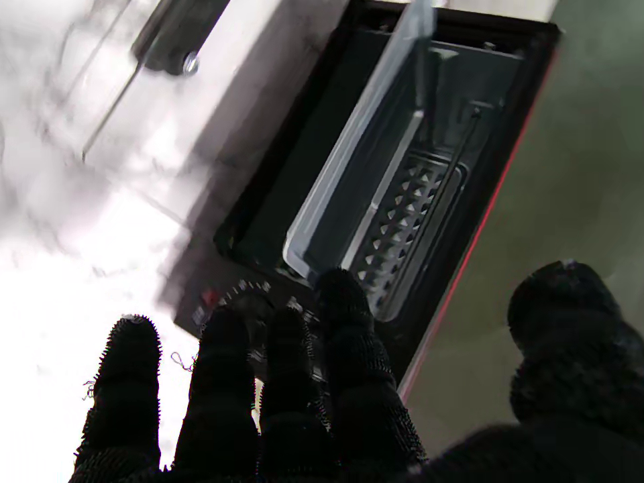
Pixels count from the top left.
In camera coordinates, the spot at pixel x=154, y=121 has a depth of 22.1 cm.
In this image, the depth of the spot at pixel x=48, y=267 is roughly 19.3 cm.
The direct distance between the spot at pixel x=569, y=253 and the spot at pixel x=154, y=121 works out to 68.3 cm.
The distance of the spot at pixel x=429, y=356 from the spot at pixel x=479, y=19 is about 50.7 cm.
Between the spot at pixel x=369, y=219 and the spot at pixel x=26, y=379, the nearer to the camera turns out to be the spot at pixel x=26, y=379.
